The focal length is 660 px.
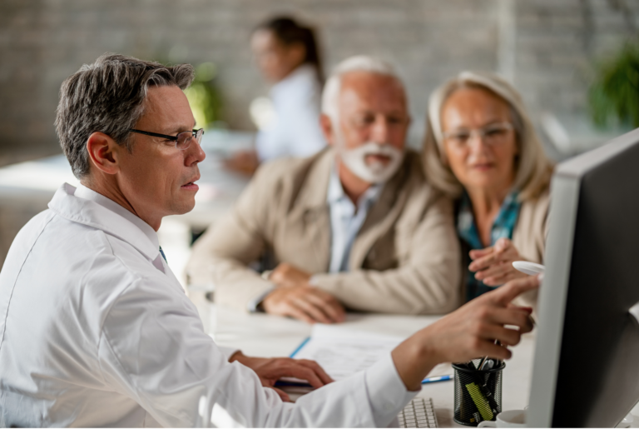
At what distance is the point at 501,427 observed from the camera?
3.16 ft

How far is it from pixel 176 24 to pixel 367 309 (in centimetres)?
441

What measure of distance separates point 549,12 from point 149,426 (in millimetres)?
3511

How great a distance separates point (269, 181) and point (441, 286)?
666mm

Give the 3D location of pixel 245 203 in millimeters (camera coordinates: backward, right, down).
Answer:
(-2115, -236, -35)

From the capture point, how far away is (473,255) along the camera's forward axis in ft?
3.89

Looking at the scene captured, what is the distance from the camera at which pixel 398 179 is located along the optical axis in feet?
6.73

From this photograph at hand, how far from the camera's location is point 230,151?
4.50m

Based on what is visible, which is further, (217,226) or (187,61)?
(187,61)

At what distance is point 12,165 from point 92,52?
2029 mm

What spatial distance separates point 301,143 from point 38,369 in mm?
2898

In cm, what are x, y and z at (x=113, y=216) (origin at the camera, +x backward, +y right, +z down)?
(-100, -31, 0)

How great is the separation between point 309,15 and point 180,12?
3.64ft

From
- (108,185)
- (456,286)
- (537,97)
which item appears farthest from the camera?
(537,97)

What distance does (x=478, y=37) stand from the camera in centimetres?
520

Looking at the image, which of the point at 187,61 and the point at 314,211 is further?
the point at 187,61

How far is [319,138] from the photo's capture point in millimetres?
3729

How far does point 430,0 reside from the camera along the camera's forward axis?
523 cm

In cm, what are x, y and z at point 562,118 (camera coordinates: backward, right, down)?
(-383, 141, -56)

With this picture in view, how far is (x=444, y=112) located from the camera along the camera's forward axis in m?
1.91

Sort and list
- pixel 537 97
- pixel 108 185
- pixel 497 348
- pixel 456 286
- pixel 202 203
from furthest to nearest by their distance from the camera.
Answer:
pixel 537 97 > pixel 202 203 > pixel 456 286 > pixel 108 185 > pixel 497 348

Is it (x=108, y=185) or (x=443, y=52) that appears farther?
(x=443, y=52)

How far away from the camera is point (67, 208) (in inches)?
39.6
